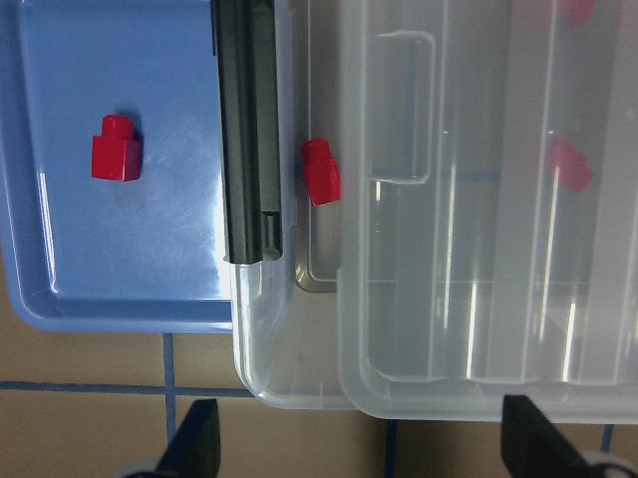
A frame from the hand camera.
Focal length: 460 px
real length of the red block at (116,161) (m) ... 0.06
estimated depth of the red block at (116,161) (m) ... 0.42
